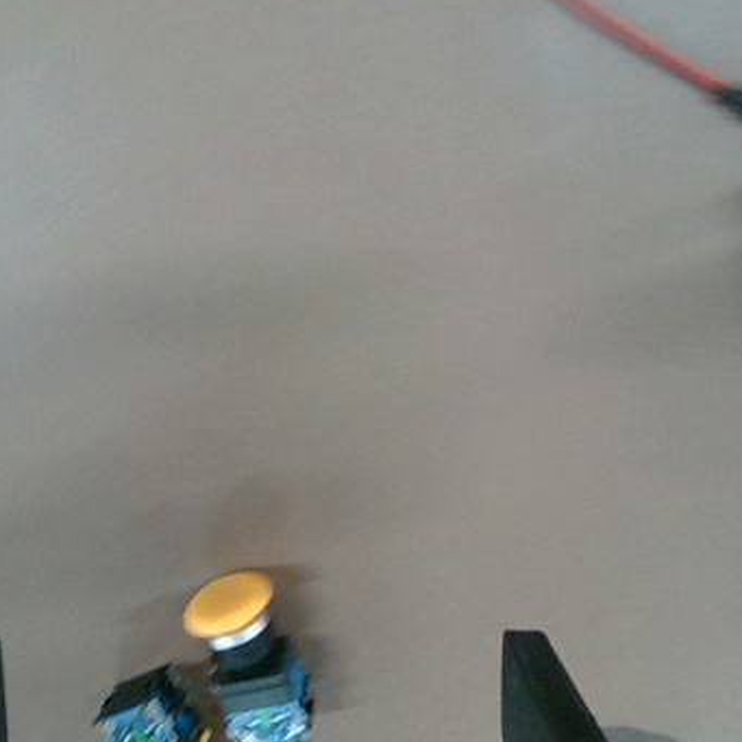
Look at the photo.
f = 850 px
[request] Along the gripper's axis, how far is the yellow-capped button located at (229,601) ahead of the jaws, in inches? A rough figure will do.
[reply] approximately 8 inches
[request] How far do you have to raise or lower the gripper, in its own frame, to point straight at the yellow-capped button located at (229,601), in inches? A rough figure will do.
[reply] down: 3 inches
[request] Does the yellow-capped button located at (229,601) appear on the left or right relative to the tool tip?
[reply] left
